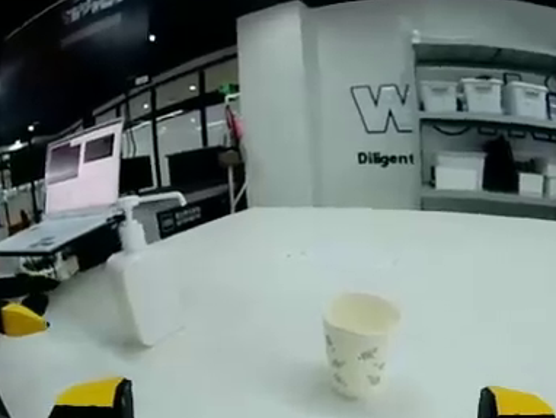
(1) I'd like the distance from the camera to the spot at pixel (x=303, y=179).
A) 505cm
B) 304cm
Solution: B
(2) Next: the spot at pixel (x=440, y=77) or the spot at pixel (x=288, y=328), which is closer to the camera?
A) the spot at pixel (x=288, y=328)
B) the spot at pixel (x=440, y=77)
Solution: A
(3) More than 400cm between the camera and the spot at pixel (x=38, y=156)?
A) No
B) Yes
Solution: A
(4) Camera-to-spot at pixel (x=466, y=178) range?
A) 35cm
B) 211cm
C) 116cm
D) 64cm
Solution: B
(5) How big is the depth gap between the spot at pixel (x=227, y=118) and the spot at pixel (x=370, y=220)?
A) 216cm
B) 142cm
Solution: A
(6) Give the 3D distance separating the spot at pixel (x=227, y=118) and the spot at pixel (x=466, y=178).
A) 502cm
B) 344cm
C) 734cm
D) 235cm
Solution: D
